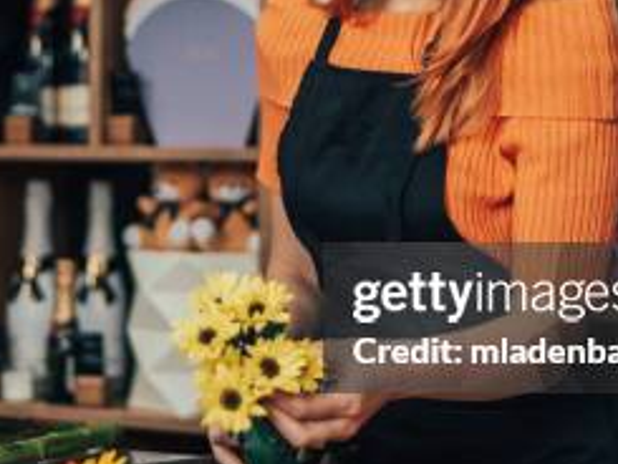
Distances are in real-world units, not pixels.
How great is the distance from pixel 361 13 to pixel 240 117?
1.19 metres

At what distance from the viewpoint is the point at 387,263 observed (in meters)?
2.33

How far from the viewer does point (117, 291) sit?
12.2ft

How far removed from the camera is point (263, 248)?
132 inches

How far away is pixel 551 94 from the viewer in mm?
2153

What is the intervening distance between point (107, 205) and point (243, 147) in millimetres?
372

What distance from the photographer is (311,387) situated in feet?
4.86

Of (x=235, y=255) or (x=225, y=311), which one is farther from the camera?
(x=235, y=255)

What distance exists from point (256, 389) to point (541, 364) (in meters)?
0.75

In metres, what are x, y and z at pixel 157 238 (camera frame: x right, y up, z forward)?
(-0.28, -0.01, 3.61)

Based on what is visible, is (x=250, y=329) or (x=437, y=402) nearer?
(x=250, y=329)

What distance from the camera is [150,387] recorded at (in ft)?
11.8

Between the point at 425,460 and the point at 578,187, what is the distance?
344 mm

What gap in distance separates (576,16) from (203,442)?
5.20 ft

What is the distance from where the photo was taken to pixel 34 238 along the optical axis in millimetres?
3767

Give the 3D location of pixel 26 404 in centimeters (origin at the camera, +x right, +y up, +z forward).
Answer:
(-53, -33, 368)

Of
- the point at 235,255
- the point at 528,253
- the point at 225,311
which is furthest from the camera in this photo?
the point at 235,255

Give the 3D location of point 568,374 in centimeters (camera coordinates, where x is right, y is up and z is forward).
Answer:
(31, -17, 237)

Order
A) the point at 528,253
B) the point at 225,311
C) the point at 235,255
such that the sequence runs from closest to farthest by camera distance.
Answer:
1. the point at 225,311
2. the point at 528,253
3. the point at 235,255

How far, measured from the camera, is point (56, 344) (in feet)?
12.2

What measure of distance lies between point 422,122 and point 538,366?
319 millimetres

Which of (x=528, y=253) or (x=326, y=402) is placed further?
(x=528, y=253)

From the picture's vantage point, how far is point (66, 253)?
402 centimetres
